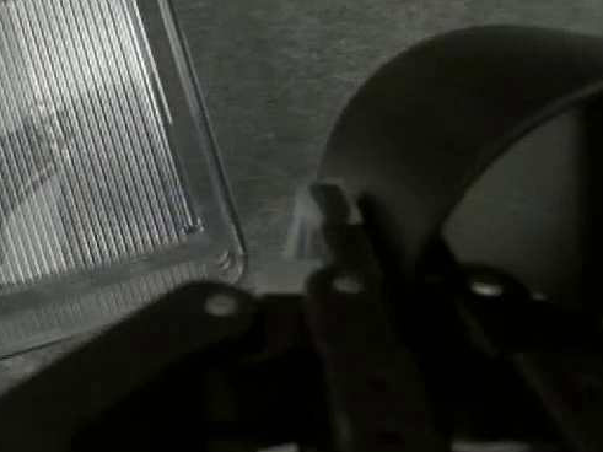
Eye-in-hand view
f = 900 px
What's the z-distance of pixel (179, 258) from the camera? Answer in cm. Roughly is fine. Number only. 33
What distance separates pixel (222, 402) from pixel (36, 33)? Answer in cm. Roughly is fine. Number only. 23
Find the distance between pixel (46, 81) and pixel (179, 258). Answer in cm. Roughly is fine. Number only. 8
